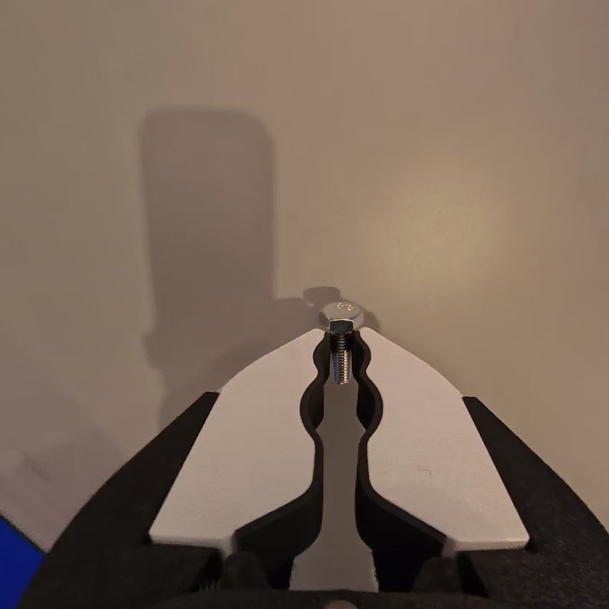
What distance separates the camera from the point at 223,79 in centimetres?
15.3

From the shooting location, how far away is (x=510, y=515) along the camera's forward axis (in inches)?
2.34

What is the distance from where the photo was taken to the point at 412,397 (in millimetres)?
91

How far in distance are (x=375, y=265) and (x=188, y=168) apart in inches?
3.19

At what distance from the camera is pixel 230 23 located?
149 mm

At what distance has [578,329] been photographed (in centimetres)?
15.9

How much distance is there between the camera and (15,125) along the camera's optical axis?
162 millimetres

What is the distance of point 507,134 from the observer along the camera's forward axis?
0.147 m

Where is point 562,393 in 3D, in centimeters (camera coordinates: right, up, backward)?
(12.3, -4.2, -16.6)

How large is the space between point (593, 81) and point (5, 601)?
0.331m

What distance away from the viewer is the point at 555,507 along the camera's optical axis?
60 millimetres

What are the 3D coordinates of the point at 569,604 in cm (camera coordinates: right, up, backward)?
(3.9, -4.3, -4.6)

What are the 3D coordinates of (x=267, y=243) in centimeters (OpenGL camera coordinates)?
(-1.4, 2.3, -16.3)

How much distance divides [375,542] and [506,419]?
5.29 inches

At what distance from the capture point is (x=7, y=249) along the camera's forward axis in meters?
0.173

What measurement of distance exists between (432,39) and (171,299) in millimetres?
139
